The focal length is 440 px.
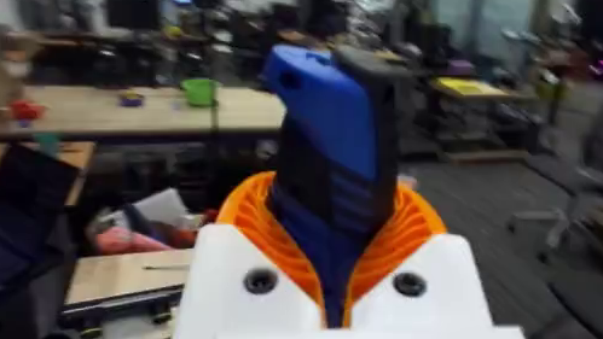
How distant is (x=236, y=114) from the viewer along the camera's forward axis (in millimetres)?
2562

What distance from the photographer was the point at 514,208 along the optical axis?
3403 millimetres

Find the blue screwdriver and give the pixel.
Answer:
(328, 146)

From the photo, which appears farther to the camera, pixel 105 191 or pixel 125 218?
pixel 105 191

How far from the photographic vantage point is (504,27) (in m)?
5.189

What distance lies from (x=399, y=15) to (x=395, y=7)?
94 mm

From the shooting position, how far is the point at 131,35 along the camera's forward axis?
204.50 inches

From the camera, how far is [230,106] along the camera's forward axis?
269.0 cm

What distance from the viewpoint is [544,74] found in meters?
4.323

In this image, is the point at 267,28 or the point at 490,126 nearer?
the point at 490,126

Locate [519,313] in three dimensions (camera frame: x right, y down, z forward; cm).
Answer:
(112.6, 74.6, 224.8)

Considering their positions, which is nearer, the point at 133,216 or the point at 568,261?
the point at 133,216

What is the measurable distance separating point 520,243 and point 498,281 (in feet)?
1.804

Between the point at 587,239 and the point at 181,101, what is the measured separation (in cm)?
268.4

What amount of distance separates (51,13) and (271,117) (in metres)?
3.251

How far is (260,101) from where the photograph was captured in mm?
2875

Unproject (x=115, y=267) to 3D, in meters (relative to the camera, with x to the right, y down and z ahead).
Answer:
(-0.414, 0.219, 1.007)

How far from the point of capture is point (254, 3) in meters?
6.257
